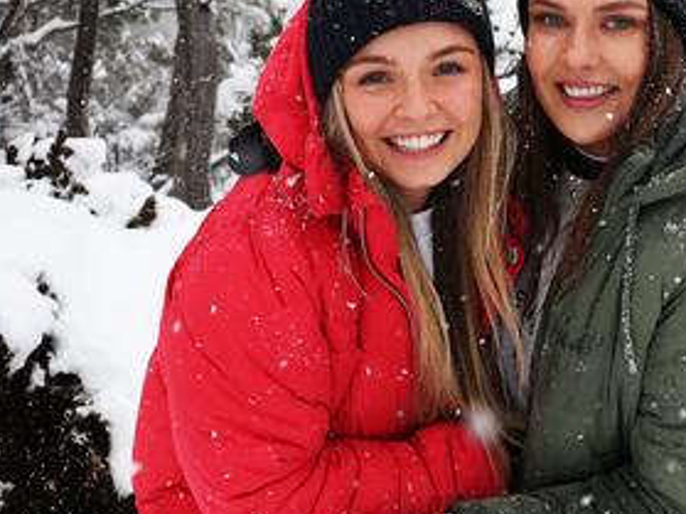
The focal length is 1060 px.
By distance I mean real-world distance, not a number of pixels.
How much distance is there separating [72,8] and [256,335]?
17438 millimetres

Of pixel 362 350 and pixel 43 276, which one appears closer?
pixel 362 350

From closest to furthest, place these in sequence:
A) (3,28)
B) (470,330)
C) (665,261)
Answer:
(665,261), (470,330), (3,28)

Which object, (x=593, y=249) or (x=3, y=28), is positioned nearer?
(x=593, y=249)

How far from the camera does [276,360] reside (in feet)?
5.58

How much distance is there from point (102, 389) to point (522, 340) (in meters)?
2.11

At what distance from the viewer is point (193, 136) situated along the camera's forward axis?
9.26 m

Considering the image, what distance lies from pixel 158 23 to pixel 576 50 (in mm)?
18744

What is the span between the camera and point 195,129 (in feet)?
30.5

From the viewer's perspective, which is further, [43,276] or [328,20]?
[43,276]

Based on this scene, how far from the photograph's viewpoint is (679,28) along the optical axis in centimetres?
191

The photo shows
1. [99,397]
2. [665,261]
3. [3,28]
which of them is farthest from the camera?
[3,28]

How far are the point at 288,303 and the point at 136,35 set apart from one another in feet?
66.9

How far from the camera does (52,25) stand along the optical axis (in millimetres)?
14058

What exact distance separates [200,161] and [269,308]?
777cm

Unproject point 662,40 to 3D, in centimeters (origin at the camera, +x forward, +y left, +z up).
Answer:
(191, -59, 40)

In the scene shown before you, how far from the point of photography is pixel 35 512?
360cm

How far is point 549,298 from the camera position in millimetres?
1849

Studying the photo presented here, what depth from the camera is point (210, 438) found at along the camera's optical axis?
1715 millimetres

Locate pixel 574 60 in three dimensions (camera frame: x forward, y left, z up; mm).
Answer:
(1907, -421, 359)

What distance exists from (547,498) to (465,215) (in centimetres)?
55

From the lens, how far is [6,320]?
146 inches

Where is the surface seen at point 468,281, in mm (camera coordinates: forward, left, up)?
(1950, -232, -45)
